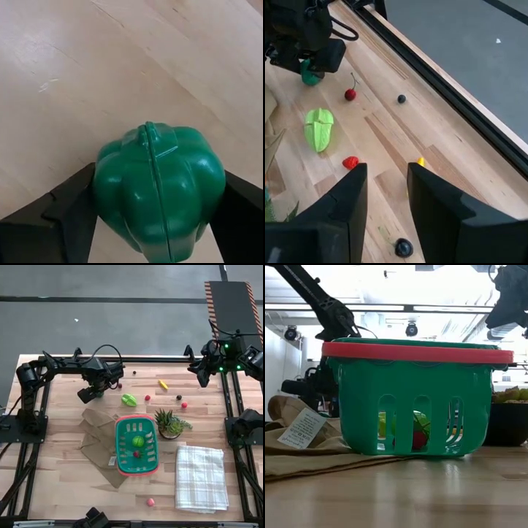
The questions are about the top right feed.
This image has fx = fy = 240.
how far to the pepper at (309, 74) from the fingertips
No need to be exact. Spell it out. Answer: forty-two centimetres
